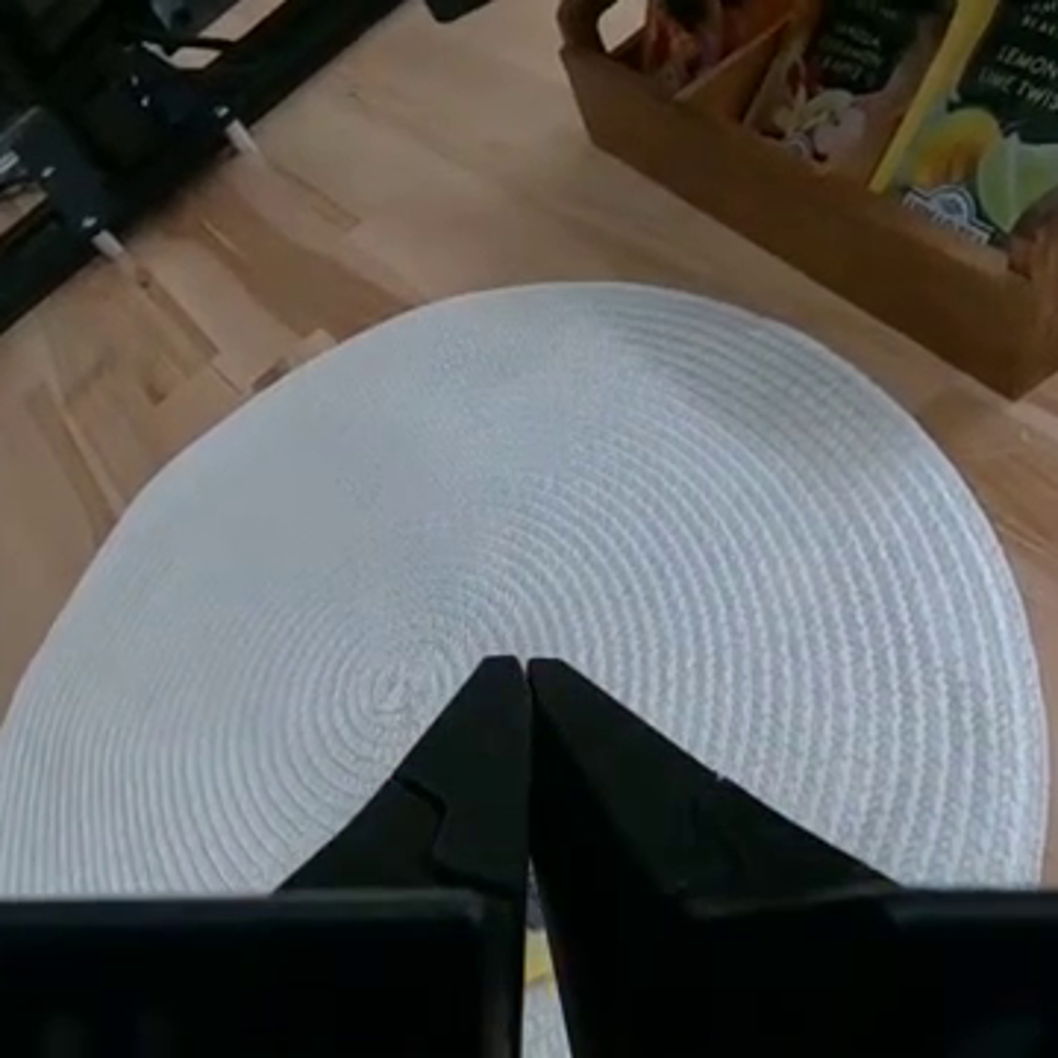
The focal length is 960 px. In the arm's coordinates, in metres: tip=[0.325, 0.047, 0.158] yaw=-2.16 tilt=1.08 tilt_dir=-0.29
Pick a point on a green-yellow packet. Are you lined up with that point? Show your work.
Green-yellow packet: pixel (1047, 83)
Where the gripper would land if it went straight down: (817, 975)
Offset right in the image: about 0.122 m
Offset up in the image: about 0.219 m
Image right, in the arm's axes = (cos(yaw), sin(yaw)) = (cos(-2.16), sin(-2.16)) = (-0.556, -0.831)
Image up, in the arm's axes = (-sin(yaw), cos(yaw)) = (0.831, -0.556)
Move = offset right * image right + offset up * image up = 0.122 * (-0.556, -0.831) + 0.219 * (0.831, -0.556) = (0.114, -0.223) m
Goal = tip + move = (0.325, 0.047) + (0.114, -0.223) = (0.439, -0.176) m
Distance to move = sqrt(0.114^2 + (-0.223)^2) = 0.250 m
Lined up (within 0.02 m)? 0.250 >= 0.02, so no
